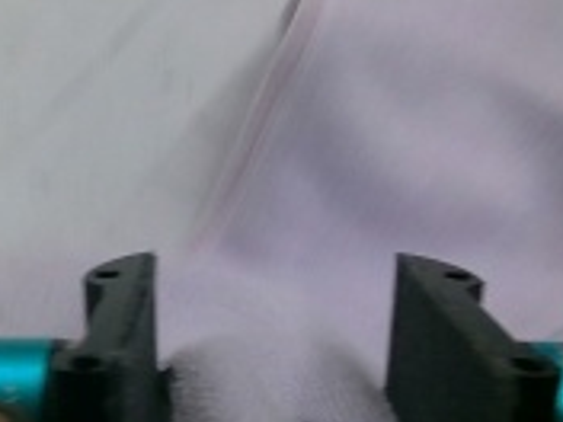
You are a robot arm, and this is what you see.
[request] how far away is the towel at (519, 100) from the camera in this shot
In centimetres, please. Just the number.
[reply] 18.8
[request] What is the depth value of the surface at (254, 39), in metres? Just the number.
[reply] 0.190
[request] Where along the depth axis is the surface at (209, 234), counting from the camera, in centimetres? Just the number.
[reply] 15.8
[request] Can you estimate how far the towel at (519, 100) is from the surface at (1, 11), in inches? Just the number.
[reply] 5.4
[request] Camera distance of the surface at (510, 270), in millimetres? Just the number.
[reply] 169
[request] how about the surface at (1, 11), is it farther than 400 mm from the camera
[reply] no
